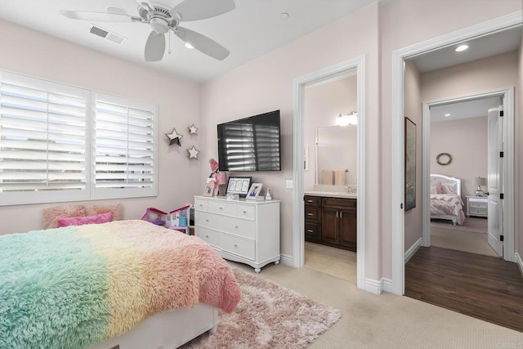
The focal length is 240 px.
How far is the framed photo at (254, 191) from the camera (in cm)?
339.5
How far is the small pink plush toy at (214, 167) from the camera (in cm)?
403.1
